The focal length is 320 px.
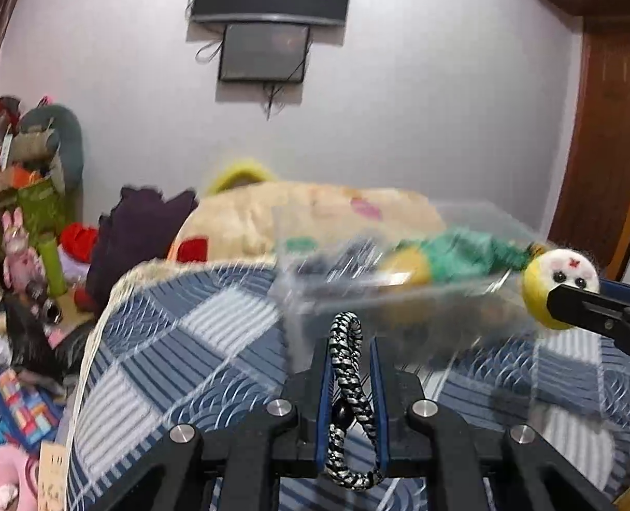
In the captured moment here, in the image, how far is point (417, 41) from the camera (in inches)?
52.67

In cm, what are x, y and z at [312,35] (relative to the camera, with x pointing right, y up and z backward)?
(-4.7, 105.7, -127.1)

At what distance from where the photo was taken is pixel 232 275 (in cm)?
34.3

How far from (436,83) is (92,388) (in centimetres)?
183.1

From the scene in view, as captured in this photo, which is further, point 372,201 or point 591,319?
point 372,201

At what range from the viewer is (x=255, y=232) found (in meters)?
0.690

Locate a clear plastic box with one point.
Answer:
(297,290)

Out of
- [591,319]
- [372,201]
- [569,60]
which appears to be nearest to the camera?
[591,319]

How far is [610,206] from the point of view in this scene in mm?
1350

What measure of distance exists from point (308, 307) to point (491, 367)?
15.8cm

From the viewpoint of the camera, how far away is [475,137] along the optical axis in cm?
162.5

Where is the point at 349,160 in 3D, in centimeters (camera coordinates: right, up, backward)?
(17.0, 49.4, -158.7)

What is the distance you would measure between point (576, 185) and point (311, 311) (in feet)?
7.856

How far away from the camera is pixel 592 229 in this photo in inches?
59.54

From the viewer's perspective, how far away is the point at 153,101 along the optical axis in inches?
50.09

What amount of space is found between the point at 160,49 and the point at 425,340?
1647mm

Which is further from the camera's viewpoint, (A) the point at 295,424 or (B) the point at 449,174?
(B) the point at 449,174

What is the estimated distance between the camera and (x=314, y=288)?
0.178 metres
